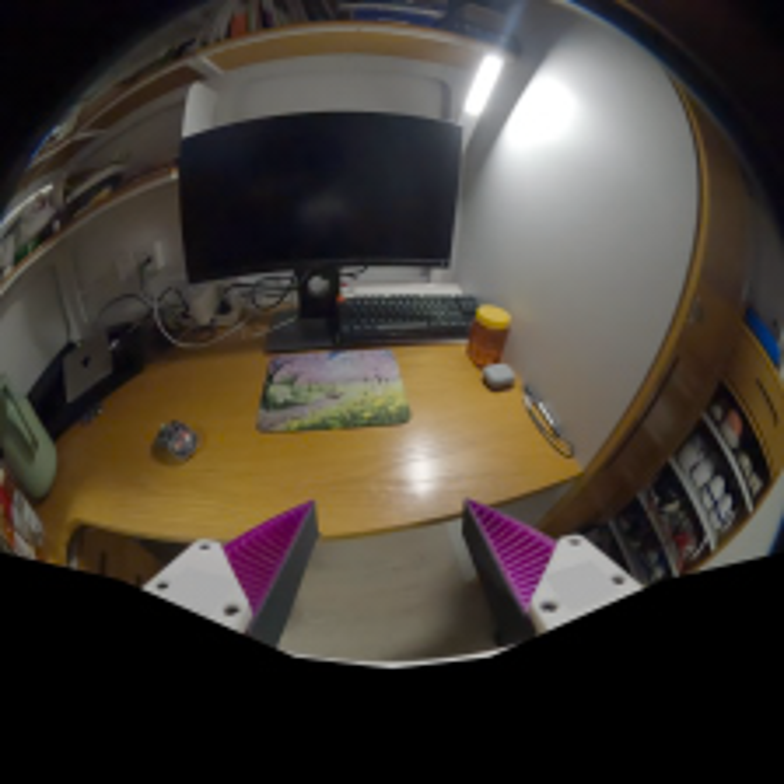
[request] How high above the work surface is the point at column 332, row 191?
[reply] 33.7 centimeters
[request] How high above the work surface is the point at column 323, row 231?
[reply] 25.7 centimeters
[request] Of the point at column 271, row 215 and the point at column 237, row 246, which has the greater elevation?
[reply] The point at column 271, row 215
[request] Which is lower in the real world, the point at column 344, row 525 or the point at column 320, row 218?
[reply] The point at column 344, row 525
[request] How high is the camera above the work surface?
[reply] 38.5 centimeters
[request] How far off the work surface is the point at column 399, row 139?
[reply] 45.2 centimeters
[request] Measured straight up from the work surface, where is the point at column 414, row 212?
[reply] 29.8 centimeters
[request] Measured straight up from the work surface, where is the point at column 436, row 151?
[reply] 43.6 centimeters
